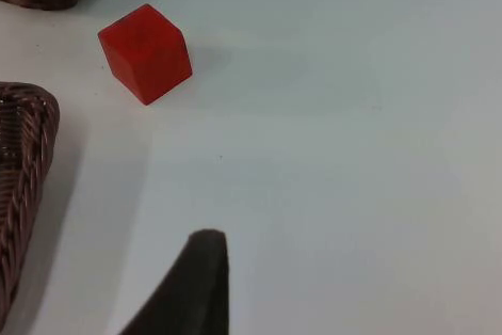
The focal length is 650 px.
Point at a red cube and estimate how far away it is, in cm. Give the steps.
Position in the image: (144, 46)
Edge pixels: (126, 17), (168, 89)
Apparent span = sqrt((168 - 126)^2 + (89 - 17)^2) = 83 px
Physical span: about 6.5 cm
Distance = focal length * physical span / apparent span = 650 * 6.5 / 83 = 50.9 cm
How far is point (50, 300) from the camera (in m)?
0.41
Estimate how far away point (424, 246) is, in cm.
41.3
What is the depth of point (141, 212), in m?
0.45
